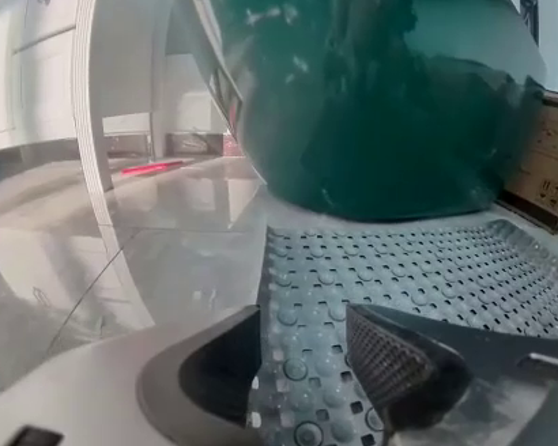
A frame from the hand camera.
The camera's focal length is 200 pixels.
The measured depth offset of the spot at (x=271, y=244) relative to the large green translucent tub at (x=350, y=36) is 0.133 m.
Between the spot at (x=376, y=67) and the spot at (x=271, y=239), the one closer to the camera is the spot at (x=376, y=67).
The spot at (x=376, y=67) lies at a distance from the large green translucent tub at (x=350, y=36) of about 0.057 m.
